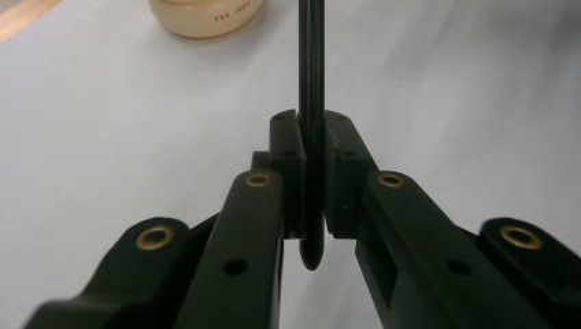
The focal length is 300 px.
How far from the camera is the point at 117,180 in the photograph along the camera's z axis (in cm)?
19.5

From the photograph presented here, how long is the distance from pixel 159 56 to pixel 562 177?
294 mm

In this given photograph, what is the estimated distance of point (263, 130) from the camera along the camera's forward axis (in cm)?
20.2

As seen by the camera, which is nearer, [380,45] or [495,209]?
[495,209]

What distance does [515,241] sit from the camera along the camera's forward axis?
0.059 m

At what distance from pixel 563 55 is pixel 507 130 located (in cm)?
8.5

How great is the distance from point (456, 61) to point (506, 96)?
42 millimetres

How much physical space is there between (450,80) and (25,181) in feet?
0.989

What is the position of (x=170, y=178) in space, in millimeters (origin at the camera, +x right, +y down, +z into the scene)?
(-77, 9, 191)

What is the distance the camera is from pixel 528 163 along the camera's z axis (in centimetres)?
17.2

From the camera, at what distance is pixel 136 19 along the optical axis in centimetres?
27.9

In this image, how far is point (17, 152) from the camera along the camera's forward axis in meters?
0.214

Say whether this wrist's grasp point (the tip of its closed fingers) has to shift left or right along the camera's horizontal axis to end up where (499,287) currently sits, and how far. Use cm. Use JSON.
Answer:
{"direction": "right", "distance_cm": 2.7}

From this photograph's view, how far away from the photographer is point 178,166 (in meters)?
0.195

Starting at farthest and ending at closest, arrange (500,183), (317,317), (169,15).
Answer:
1. (169,15)
2. (500,183)
3. (317,317)

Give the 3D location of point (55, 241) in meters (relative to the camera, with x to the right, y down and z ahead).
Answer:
(-0.142, 0.046, 0.177)

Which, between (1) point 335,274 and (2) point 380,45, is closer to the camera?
(1) point 335,274

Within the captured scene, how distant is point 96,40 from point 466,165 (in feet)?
1.045

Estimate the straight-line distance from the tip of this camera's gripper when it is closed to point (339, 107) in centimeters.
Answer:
10.7

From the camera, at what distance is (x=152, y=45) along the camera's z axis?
258mm

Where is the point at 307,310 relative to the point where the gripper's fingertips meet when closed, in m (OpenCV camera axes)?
(0.004, 0.077, 0.039)

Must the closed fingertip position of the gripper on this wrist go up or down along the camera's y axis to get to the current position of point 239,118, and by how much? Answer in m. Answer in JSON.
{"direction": "up", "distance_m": 0.028}

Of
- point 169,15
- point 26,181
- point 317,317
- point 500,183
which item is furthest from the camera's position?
point 169,15

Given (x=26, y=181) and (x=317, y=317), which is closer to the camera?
(x=317, y=317)

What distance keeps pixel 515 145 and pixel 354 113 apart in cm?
9.9

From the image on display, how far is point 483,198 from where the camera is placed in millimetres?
165

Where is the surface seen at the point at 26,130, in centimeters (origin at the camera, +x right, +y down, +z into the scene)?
(-20.0, -2.6, 22.4)
